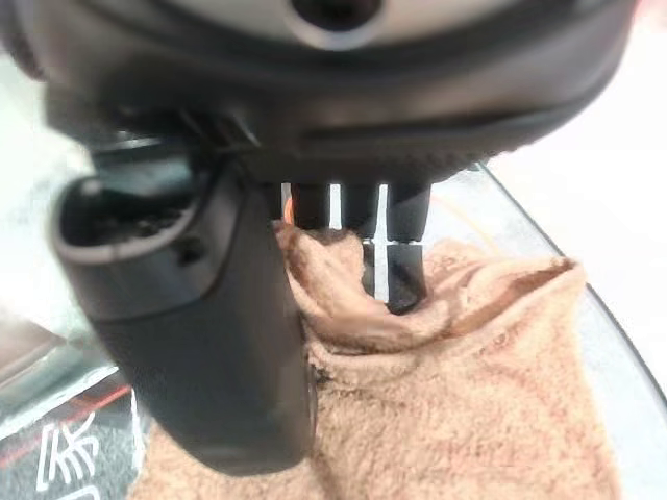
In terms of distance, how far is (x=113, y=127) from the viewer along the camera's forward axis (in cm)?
4.8

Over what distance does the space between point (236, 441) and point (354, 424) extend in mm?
39

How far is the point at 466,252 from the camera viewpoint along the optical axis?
164 mm

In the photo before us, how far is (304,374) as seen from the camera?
0.276 feet

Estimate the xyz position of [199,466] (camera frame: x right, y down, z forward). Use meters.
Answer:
(-0.043, 0.067, 0.102)

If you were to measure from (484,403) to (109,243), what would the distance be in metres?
0.115

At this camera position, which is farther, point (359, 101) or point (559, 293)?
point (559, 293)

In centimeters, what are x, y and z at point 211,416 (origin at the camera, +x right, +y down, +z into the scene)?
(-2.4, 3.1, 6.2)

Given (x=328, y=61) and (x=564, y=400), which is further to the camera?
(x=564, y=400)

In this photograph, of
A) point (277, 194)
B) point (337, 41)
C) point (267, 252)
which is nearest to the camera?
point (337, 41)

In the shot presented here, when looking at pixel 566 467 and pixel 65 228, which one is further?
pixel 566 467

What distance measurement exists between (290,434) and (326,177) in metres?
0.062

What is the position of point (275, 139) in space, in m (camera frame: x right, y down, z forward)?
(-0.010, -0.020, 0.054)

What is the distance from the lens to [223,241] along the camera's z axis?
0.164 feet

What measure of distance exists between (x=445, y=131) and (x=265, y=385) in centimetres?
5.8

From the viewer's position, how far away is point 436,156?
2.44 inches

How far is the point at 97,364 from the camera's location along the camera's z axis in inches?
7.09

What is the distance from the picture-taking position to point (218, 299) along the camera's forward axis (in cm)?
5.1

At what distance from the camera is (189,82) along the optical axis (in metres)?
0.044

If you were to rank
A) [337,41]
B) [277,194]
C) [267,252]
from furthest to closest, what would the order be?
[277,194]
[267,252]
[337,41]

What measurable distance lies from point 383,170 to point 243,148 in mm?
35

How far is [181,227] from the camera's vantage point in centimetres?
4.6

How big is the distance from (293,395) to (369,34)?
69 mm
